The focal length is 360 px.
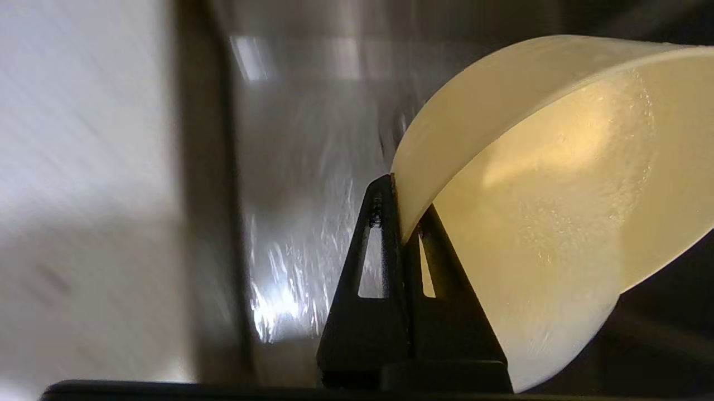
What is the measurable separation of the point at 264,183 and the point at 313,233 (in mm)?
86

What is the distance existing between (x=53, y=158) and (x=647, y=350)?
0.587 metres

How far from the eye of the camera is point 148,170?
0.208 metres

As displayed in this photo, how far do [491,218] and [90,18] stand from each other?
0.815 feet

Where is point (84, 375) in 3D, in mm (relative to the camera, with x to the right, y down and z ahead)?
(-144, 90, 189)

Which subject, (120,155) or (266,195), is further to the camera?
(266,195)

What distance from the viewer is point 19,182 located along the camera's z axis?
192 millimetres

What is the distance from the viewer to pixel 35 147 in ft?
0.640

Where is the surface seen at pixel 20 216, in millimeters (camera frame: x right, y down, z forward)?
(-179, 6, 191)

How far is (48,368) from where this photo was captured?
0.618 feet

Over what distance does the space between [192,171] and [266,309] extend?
257mm

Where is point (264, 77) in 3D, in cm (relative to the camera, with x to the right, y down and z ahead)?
(-11.5, -15.9, 44.4)

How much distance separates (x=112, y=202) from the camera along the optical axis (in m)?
0.202

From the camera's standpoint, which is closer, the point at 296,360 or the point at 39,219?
the point at 39,219

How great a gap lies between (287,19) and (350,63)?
0.378 ft

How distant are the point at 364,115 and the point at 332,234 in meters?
0.163

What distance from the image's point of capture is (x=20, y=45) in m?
0.197

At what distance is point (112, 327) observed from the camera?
0.645 ft

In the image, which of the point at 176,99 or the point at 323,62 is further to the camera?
the point at 323,62

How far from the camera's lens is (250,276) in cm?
43.7

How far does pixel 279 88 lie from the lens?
0.451 m
